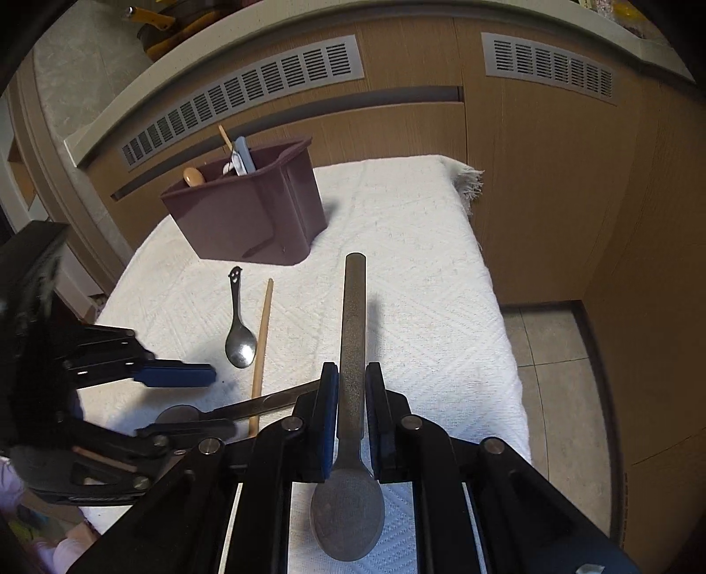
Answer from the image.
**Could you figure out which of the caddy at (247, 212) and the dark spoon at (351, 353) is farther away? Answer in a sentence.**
Measured from the camera, the farther of the caddy at (247, 212) and the dark spoon at (351, 353) is the caddy.

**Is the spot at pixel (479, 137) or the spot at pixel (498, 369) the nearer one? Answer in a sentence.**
Looking at the spot at pixel (479, 137) and the spot at pixel (498, 369), the camera sits closer to the spot at pixel (498, 369).

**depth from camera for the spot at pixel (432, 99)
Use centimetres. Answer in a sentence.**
The depth of the spot at pixel (432, 99) is 33.5 centimetres.

